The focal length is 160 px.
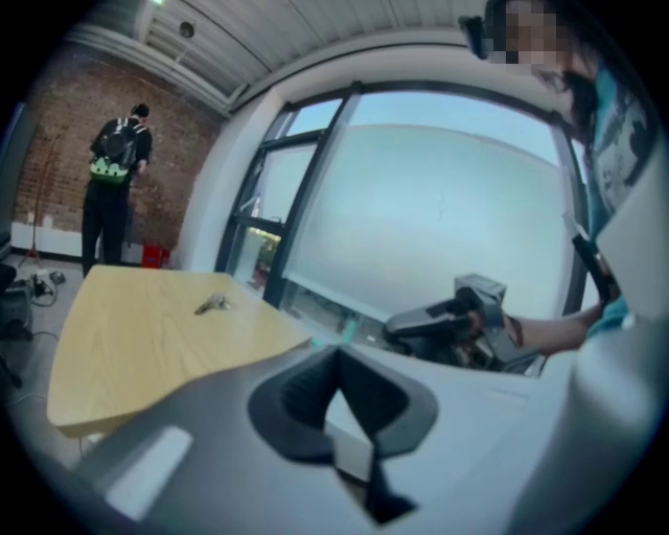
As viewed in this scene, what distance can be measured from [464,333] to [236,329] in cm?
48.2

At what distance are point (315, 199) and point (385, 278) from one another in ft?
2.451

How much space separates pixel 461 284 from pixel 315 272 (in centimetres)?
91.8

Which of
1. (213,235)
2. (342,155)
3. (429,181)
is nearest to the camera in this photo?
(429,181)

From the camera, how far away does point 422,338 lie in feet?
0.547

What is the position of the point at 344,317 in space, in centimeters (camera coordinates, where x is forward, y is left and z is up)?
(112.3, -6.2, -36.6)

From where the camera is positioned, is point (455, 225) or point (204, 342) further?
point (455, 225)

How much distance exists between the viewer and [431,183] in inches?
29.98

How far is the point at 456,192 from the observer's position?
70.0 cm

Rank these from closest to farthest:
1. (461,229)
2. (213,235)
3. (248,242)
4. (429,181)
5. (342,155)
1. (461,229)
2. (429,181)
3. (342,155)
4. (213,235)
5. (248,242)

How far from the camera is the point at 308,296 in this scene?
1.139 m

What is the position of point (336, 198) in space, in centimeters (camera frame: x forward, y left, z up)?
(102.7, 0.0, 47.6)

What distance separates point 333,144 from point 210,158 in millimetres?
1874

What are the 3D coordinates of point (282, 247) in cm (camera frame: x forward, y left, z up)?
(102.5, 35.8, 13.6)

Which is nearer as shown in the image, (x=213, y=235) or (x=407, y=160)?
(x=407, y=160)

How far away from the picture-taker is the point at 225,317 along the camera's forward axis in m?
0.397

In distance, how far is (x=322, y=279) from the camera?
1.018 meters

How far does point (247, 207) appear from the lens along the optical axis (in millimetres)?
1545

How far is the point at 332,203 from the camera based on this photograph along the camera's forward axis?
40.74 inches

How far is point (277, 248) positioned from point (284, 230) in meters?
0.131

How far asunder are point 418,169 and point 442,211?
305mm

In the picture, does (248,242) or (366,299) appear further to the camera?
(248,242)

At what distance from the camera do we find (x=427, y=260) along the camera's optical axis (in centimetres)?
75.4
